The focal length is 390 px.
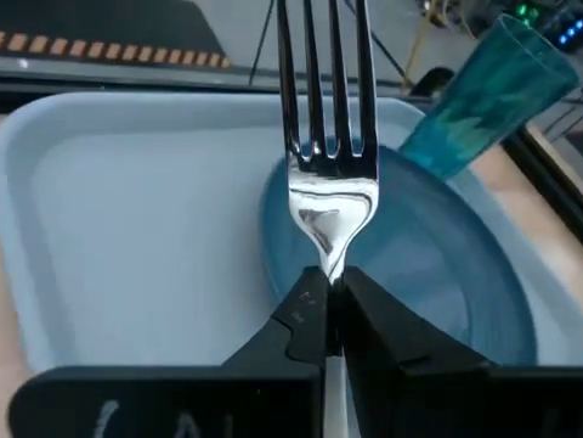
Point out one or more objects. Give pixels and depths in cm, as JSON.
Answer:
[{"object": "fork", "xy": [333, 191], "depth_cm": 11.0}]

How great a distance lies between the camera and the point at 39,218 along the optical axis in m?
0.23

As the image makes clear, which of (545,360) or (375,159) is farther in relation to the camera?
(545,360)

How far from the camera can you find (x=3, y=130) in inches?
9.11

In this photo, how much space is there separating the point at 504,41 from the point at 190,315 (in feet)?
1.19

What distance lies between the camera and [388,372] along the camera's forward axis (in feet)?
0.20

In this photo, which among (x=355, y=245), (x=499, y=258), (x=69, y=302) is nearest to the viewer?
(x=69, y=302)

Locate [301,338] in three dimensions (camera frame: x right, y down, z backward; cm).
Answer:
(0.2, 2.0, -6.7)

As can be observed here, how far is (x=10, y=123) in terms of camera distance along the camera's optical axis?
23.5 centimetres

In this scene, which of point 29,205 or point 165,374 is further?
point 29,205

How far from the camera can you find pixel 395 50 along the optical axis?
287.2 cm

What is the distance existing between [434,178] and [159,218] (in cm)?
27.2

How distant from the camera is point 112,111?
27.0 cm

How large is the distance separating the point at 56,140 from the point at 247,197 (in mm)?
133

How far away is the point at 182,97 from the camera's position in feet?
0.99

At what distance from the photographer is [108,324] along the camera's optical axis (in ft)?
0.68

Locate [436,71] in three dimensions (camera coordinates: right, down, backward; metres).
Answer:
(0.208, -0.211, -0.562)

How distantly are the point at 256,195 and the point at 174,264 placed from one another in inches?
3.63
